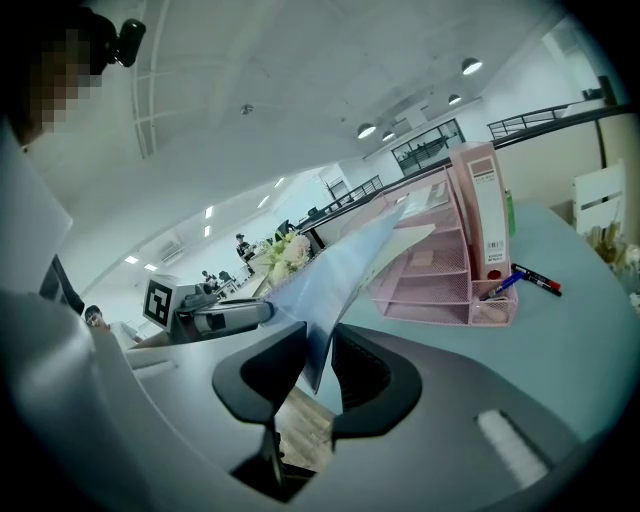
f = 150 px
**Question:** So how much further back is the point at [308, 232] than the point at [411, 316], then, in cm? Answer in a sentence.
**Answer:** Subtracting the depth of the point at [411, 316] from that of the point at [308, 232] gives 83.4 centimeters.

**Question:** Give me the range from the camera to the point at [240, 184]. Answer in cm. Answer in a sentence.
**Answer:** The point at [240, 184] appears at a camera distance of 263.4 centimeters.

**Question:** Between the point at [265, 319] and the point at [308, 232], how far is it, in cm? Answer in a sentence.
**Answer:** Measured in 3D, the distance from the point at [308, 232] to the point at [265, 319] is 102.4 centimeters.

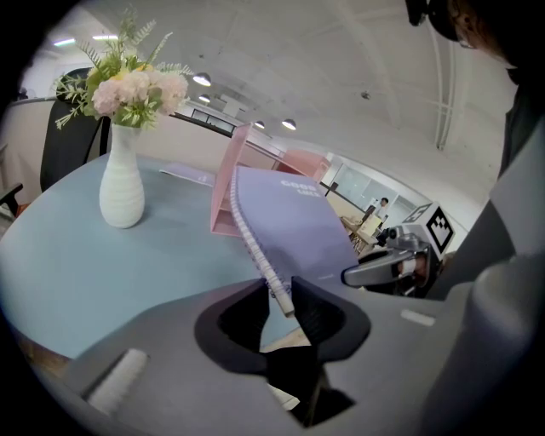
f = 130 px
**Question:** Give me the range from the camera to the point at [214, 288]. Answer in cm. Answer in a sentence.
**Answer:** The point at [214, 288] appears at a camera distance of 20.7 centimeters.

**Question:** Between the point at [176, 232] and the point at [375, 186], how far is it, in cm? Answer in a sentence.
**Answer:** Measured in 3D, the distance from the point at [375, 186] to the point at [176, 232] is 569.4 centimeters.

